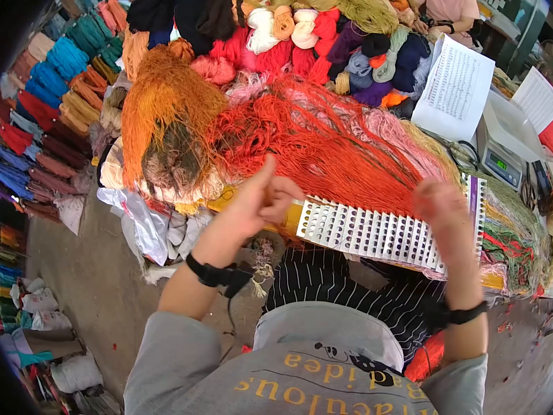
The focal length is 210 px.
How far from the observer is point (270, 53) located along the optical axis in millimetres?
414

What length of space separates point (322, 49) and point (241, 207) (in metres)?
0.402

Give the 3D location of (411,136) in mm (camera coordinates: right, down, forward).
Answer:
(344, -188, 447)

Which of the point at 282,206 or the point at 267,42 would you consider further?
the point at 267,42

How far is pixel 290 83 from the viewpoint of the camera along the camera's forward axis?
0.457 m

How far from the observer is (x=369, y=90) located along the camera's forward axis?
41.4 centimetres

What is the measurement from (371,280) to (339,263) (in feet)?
1.892

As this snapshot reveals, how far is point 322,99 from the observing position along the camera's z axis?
0.451m

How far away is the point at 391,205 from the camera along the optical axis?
39.1 cm

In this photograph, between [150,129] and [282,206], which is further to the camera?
[150,129]

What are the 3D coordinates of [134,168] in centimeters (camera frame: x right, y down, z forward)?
(-38.0, -10.2, 46.8)

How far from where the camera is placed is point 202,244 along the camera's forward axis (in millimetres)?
302

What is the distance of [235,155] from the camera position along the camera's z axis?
481 millimetres

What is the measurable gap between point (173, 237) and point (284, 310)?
2.242 feet

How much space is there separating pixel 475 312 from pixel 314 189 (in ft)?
1.281

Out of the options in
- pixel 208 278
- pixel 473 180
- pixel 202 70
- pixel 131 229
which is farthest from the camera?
pixel 131 229

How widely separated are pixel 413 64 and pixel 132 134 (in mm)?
696

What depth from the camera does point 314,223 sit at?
42.6 cm

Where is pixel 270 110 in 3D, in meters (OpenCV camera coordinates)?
(-0.018, -0.221, 0.452)

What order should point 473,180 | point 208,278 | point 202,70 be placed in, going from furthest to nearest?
1. point 202,70
2. point 473,180
3. point 208,278

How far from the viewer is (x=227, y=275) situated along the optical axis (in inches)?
13.09

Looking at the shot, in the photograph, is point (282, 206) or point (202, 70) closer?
point (282, 206)

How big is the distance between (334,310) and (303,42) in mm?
581
